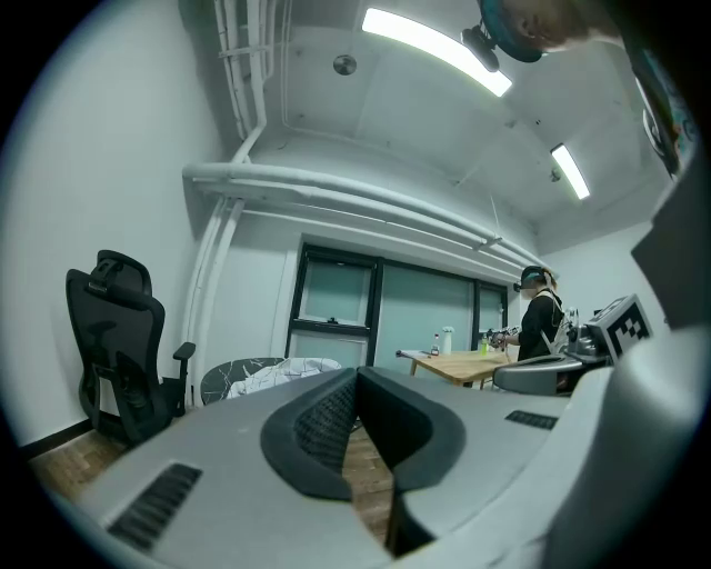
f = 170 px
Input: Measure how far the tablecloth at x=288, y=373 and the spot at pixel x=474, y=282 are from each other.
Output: Straight line: 2.75 m.
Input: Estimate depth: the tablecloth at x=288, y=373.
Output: I'd say 0.53 m.
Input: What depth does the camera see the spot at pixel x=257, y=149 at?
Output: It's about 1.41 m away.
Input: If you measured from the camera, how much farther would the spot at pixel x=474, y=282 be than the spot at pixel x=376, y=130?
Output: About 0.66 m further away.
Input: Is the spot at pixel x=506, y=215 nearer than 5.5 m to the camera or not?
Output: yes
